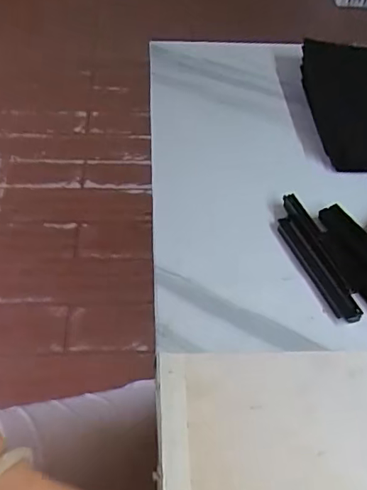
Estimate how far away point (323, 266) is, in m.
0.465
